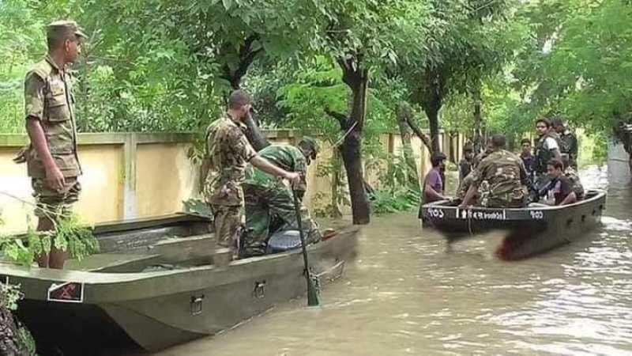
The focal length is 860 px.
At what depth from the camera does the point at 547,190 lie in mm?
14352

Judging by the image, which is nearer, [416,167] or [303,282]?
[303,282]

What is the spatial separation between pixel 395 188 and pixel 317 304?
427 inches

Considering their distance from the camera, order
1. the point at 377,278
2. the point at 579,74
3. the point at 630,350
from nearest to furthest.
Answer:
the point at 630,350 → the point at 377,278 → the point at 579,74

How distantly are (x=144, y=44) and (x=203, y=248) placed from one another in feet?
11.2

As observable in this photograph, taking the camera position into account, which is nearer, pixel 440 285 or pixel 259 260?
pixel 259 260

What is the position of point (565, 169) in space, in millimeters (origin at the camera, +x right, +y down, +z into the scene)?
(4191, -139, 14539)

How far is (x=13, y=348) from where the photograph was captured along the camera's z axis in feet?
16.9

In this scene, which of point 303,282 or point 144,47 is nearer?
point 303,282

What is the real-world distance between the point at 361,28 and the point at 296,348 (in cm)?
634

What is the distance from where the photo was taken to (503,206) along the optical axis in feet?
40.3

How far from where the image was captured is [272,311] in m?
8.10

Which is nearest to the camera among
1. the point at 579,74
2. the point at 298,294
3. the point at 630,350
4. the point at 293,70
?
the point at 630,350

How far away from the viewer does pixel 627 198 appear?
76.0 feet

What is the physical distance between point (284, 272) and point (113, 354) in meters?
2.31

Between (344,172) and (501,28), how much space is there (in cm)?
460

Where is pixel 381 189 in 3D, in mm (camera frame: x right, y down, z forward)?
(1469, 255, 19250)

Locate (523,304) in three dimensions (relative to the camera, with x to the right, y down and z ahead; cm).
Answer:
(215, 131, 896)

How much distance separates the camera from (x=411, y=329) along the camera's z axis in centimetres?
790

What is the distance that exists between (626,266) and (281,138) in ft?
21.0

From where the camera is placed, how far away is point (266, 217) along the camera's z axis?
891 cm

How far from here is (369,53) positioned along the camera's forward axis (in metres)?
13.0

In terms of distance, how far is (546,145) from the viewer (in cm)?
1477
